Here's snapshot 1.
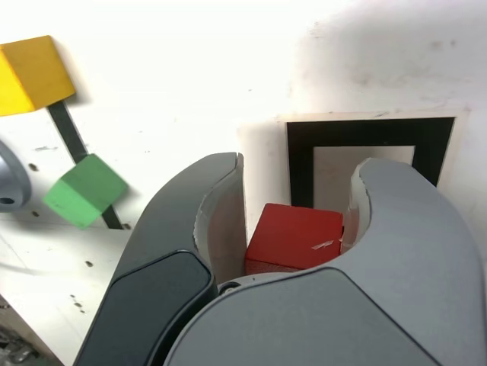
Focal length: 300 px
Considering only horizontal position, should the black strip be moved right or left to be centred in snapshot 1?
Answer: right
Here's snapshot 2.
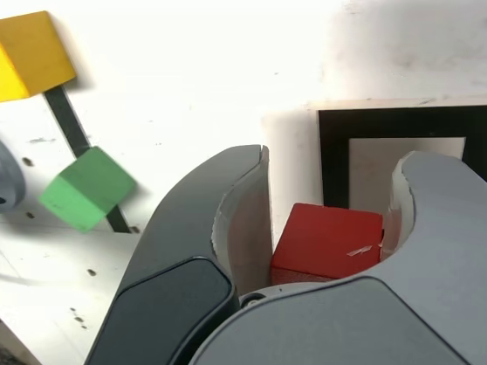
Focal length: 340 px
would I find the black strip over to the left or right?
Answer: left
